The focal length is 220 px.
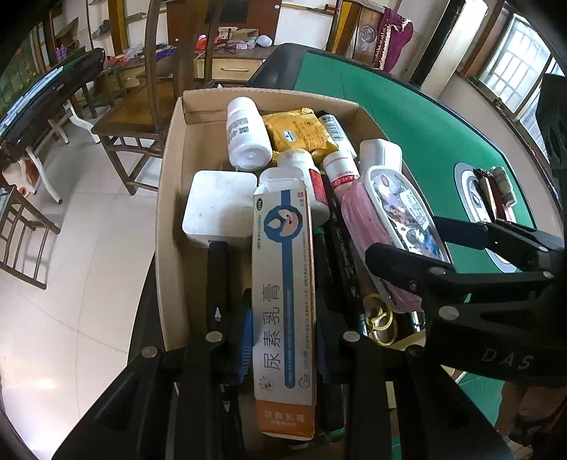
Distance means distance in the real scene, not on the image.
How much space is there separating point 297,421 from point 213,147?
0.695ft

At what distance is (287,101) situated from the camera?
19.4cm

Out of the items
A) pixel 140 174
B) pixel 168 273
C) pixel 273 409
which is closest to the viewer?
pixel 273 409

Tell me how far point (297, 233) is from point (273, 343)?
0.05 meters

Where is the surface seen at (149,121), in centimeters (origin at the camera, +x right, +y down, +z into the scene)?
(-46.5, -40.6, 57.4)

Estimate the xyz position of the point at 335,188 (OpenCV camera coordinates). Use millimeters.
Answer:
(39, -37, 155)

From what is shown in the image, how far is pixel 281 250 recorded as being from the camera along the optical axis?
0.343ft

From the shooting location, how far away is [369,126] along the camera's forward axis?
0.679 feet

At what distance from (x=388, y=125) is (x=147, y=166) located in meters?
1.24

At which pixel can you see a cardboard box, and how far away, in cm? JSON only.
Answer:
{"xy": [169, 184], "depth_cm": 13.0}

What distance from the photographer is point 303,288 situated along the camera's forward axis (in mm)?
95

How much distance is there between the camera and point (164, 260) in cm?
10.6

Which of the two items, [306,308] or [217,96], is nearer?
[306,308]

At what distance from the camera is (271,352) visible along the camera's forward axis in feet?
0.30

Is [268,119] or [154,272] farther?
[268,119]

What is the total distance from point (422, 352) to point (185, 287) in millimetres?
134

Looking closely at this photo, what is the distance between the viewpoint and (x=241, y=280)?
0.446ft

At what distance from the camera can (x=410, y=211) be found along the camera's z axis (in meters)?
0.12
